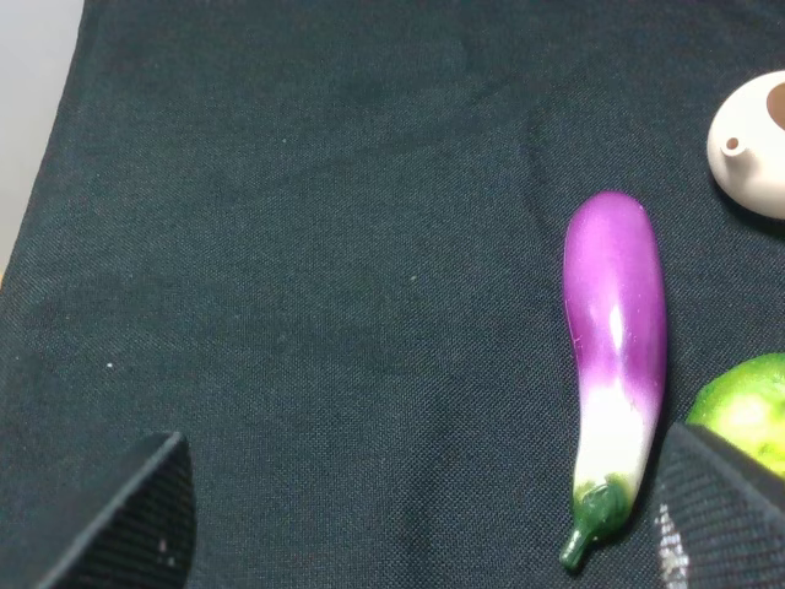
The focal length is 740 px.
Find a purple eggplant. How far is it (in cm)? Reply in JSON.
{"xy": [615, 288], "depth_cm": 36.9}
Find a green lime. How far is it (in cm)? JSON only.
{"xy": [740, 405], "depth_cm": 32.4}
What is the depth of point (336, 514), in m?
0.353
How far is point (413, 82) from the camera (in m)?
0.504
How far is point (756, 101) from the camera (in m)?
0.413
